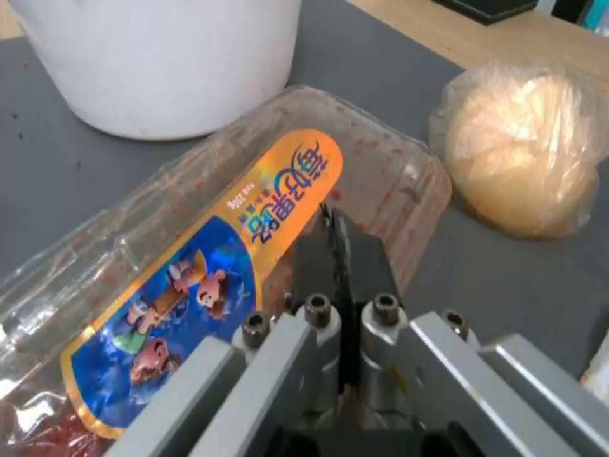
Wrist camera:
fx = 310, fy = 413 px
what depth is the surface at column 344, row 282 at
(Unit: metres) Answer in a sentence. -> The surface at column 344, row 282 lies at roughly 0.105 m from the camera.
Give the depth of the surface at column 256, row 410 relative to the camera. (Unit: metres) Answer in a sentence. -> From the lens, the surface at column 256, row 410 is about 0.060 m away.
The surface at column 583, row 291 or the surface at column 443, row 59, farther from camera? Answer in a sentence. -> Of the surface at column 583, row 291 and the surface at column 443, row 59, the one sitting further away is the surface at column 443, row 59.
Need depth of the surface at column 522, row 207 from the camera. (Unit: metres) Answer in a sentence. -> The z-distance from the camera to the surface at column 522, row 207 is 0.166 m.
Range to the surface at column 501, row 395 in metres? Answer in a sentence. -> Relative to the camera, the surface at column 501, row 395 sits at a depth of 0.061 m.
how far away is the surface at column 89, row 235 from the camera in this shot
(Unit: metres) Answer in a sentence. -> The surface at column 89, row 235 lies at roughly 0.161 m from the camera.
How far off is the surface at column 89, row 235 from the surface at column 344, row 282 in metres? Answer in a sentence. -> Measured point to point, the surface at column 344, row 282 and the surface at column 89, row 235 are 0.140 m apart.
